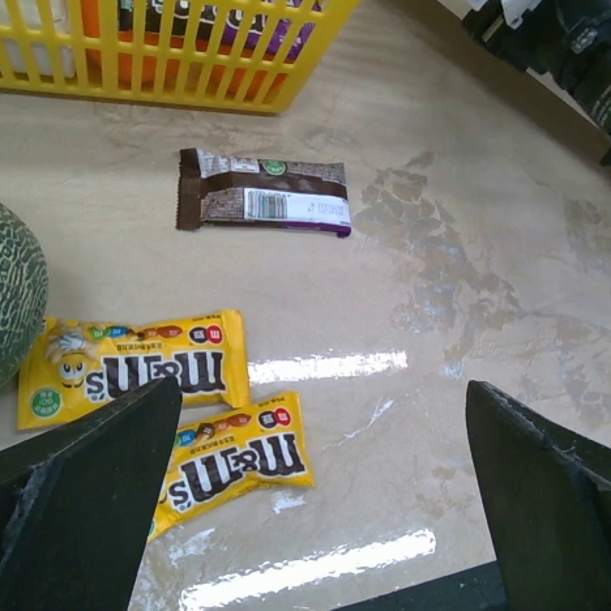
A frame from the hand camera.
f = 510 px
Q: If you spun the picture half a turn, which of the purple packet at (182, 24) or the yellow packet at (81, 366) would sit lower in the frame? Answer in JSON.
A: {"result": "the purple packet"}
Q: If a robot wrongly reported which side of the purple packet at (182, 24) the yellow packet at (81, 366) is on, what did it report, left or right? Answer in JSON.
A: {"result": "right"}
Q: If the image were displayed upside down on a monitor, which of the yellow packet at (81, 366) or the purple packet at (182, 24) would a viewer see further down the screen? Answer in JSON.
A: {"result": "the purple packet"}
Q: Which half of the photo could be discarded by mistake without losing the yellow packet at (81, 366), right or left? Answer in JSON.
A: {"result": "right"}
